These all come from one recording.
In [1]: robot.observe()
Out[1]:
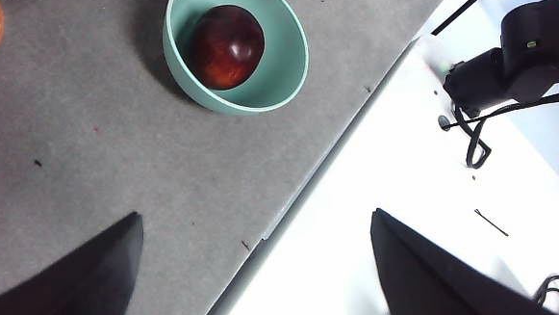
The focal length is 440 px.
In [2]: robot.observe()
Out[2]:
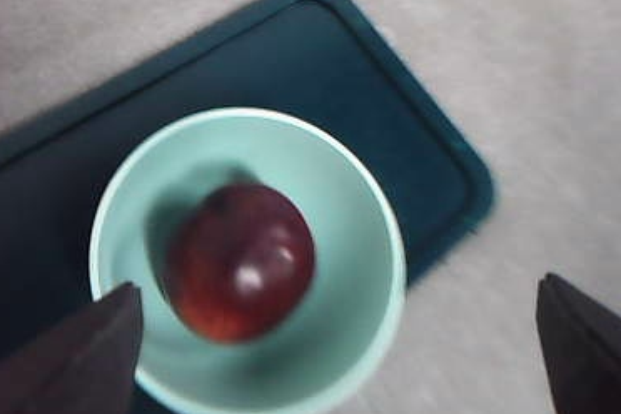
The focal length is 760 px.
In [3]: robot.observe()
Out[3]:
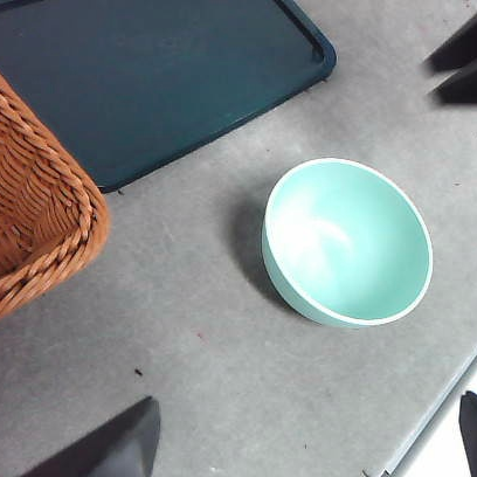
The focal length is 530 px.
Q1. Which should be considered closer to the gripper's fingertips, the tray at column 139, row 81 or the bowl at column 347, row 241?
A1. The bowl

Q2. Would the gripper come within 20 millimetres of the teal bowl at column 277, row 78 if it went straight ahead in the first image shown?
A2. No

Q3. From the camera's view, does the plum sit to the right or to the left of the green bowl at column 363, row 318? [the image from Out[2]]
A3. Left

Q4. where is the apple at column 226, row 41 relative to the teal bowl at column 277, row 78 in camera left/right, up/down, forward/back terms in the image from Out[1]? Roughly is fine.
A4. Left by 39 millimetres / up by 22 millimetres / back by 49 millimetres

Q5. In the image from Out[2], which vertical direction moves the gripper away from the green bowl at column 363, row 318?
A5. Up

